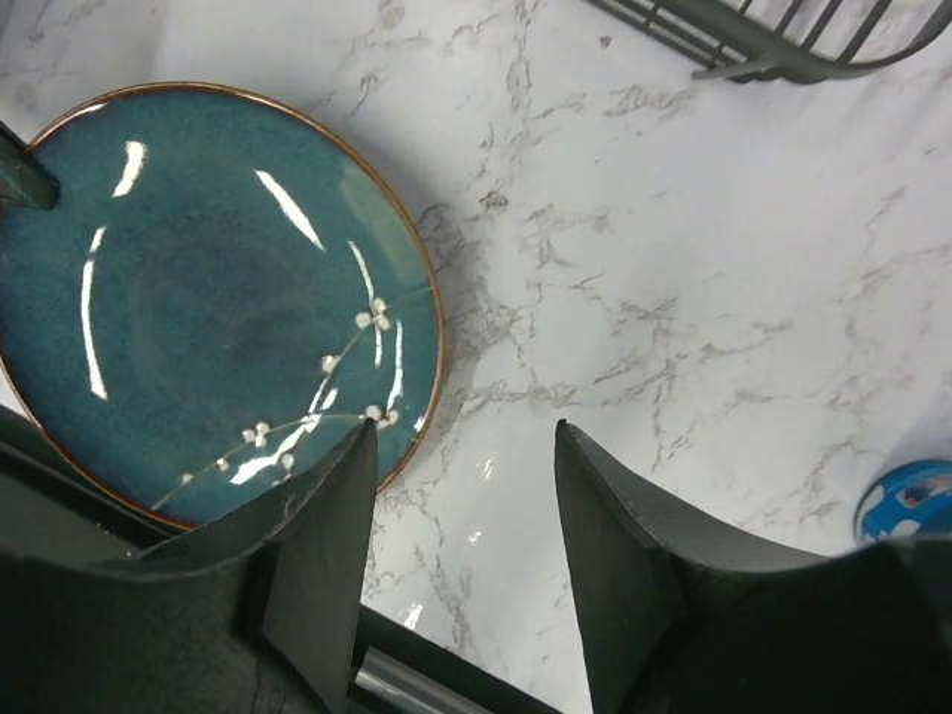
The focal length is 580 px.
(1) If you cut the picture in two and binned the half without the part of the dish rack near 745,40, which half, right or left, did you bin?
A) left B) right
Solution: A
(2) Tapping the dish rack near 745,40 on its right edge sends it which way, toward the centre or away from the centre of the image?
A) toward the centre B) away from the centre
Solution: A
